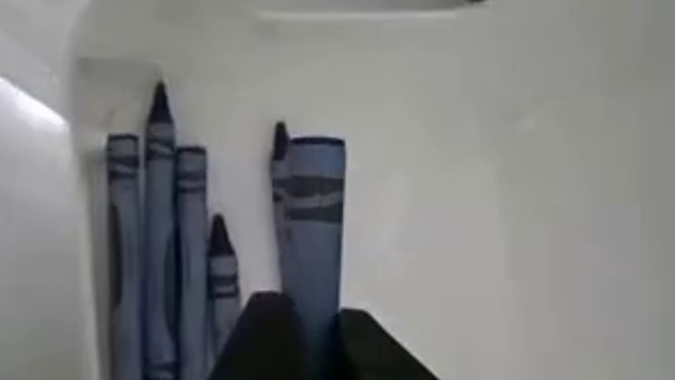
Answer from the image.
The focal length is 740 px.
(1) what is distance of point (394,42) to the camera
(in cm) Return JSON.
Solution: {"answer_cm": 21.9}
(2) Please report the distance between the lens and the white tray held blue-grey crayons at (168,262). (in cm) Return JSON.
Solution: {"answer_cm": 19.5}
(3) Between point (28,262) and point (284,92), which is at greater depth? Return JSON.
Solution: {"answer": "point (284,92)"}
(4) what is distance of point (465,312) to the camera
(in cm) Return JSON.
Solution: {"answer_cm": 22.8}
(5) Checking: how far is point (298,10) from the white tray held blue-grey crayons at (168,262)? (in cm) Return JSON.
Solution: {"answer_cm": 8.0}
